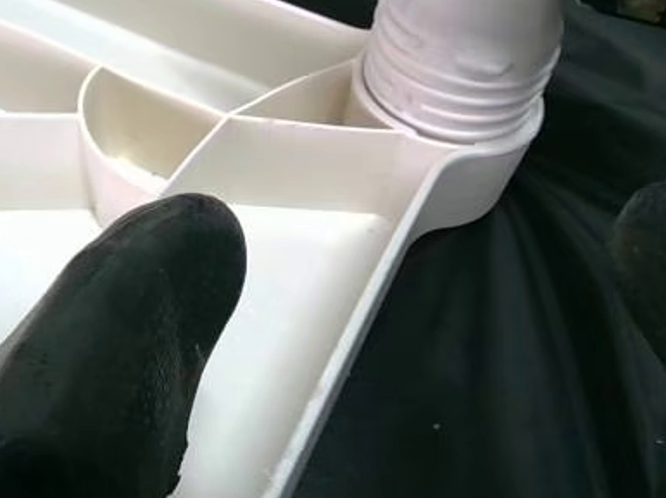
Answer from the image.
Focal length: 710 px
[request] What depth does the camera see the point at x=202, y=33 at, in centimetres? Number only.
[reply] 21.3
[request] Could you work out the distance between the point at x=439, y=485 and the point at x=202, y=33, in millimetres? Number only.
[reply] 145
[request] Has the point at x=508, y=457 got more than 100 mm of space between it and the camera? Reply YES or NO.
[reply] YES
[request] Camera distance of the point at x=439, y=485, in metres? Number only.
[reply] 0.154
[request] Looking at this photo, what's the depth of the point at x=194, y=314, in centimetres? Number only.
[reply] 8.6
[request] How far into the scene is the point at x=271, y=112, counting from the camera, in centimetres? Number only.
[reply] 18.4
